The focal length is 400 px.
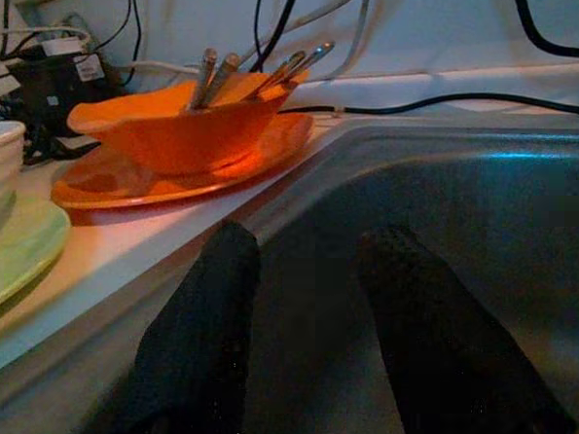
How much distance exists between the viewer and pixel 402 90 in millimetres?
382

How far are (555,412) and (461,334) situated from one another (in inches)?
0.60

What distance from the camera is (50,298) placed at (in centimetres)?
18.9

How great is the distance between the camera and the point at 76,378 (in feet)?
0.453

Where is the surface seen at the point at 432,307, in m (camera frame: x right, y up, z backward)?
(0.025, -0.016, -0.070)

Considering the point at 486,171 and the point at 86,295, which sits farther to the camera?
the point at 486,171

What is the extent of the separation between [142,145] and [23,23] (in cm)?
60.4

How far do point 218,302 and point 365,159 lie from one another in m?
0.245

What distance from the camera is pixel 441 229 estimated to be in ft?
0.963

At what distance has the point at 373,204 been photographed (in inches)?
10.99

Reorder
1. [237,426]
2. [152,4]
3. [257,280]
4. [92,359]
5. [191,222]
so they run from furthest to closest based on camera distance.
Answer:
1. [152,4]
2. [191,222]
3. [92,359]
4. [257,280]
5. [237,426]

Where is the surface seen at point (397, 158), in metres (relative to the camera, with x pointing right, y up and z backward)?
(0.081, 0.045, -0.291)

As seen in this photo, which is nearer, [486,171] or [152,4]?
[486,171]

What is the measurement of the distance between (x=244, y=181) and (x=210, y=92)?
69mm

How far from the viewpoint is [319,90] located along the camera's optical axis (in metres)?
0.426

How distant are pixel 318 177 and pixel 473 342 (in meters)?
0.220

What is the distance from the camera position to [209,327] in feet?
0.214

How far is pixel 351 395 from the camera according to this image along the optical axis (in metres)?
0.280

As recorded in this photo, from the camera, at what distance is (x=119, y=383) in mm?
142

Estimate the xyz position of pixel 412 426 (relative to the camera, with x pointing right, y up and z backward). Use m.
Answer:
(0.023, -0.039, -0.074)

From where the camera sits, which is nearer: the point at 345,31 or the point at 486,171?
the point at 486,171

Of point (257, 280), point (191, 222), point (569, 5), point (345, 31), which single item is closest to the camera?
point (257, 280)

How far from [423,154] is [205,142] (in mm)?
160
